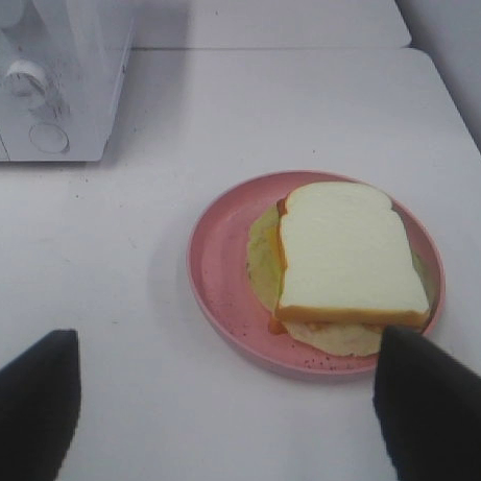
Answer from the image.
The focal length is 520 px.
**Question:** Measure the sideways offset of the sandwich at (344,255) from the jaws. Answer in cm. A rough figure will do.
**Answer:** Right 9 centimetres

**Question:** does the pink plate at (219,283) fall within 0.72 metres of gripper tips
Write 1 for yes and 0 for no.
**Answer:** 1

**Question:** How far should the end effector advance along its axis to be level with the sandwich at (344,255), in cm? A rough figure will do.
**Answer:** 26 centimetres

